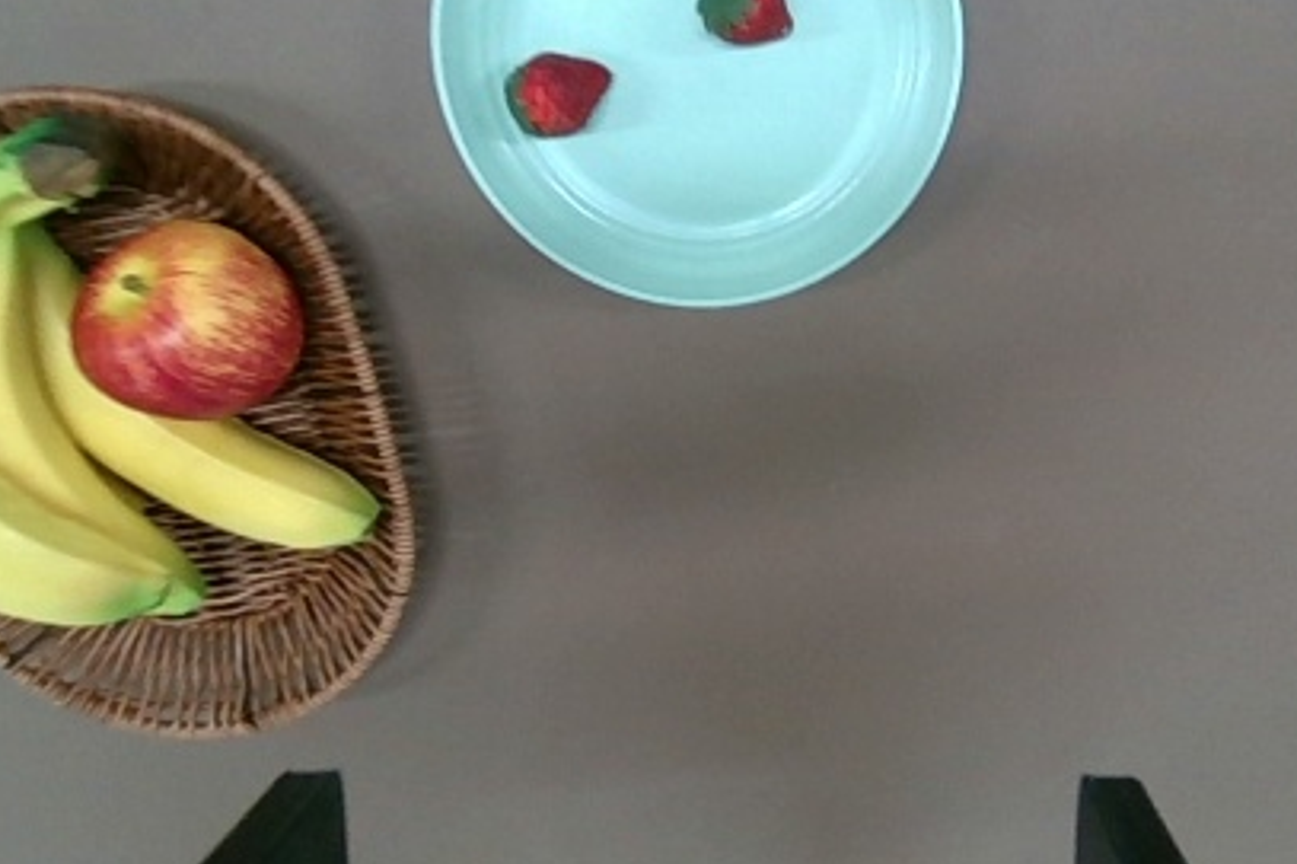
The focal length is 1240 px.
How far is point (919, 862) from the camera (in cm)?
60.8
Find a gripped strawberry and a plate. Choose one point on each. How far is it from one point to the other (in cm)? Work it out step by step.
Gripped strawberry: at (744, 11), depth ≈ 45.9 cm
Plate: at (731, 176), depth ≈ 49.7 cm
Offset across the image ≈ 5.7 cm
Depth offset = 49.7 - 45.9 = 3.8 cm
Total distance = √(offset across the image² + depth offset²) = √(5.7² + 3.8²) = 6.9 cm
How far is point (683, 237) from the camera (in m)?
0.499
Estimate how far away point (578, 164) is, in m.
0.491
